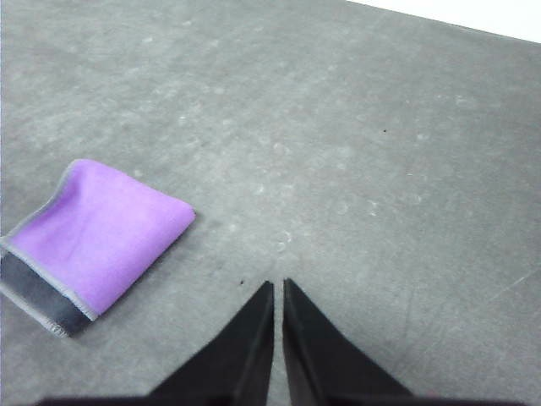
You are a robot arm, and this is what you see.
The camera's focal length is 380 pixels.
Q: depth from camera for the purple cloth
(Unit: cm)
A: 32.5 cm
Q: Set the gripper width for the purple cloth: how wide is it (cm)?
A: 10.9 cm
